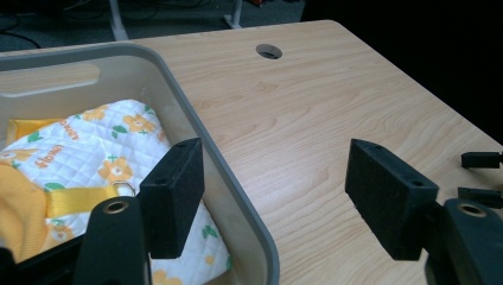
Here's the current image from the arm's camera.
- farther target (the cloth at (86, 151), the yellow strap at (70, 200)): the cloth
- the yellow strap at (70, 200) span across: 19mm
